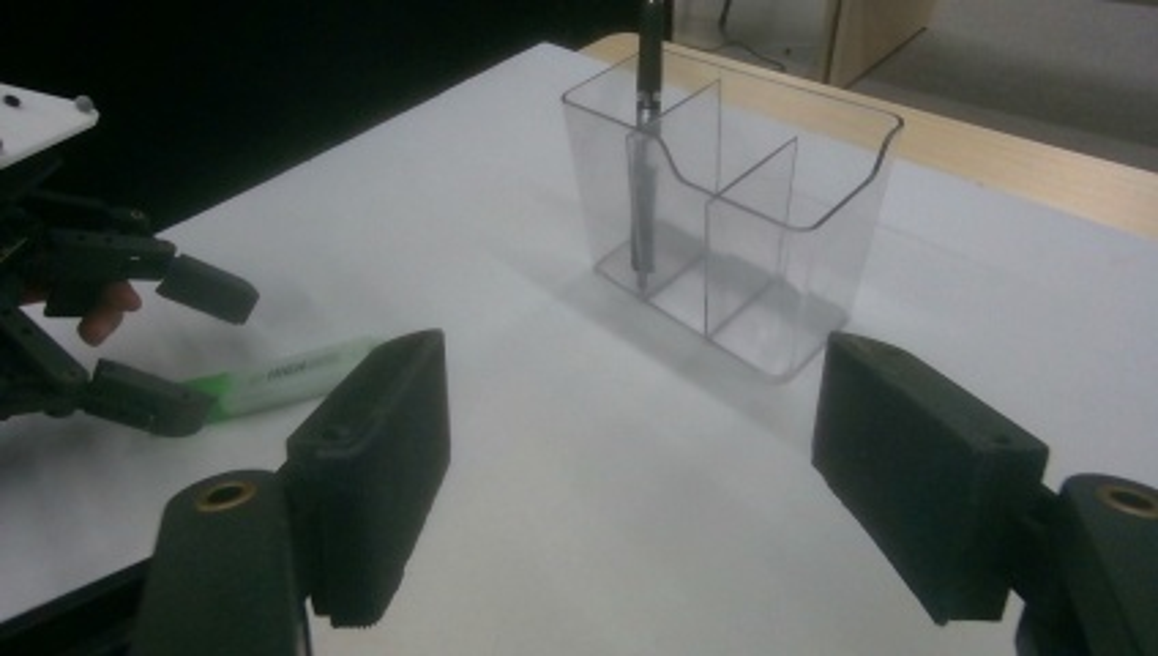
Using the organiser at (733, 192) as the origin, is the black pen at (648, 75) up or down along the image's vertical axis? up
Is the organiser at (733, 192) over 20 cm wide? No.
